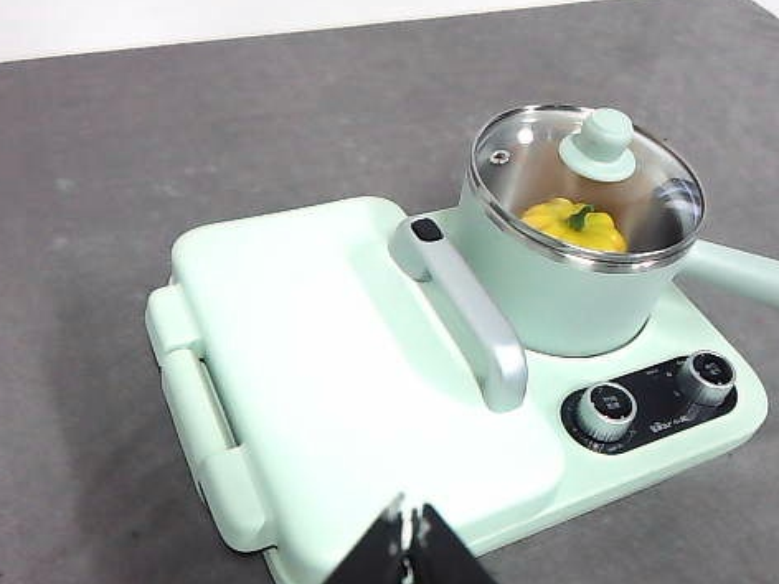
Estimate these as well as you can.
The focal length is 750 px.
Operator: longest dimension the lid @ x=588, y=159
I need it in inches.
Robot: 5.9
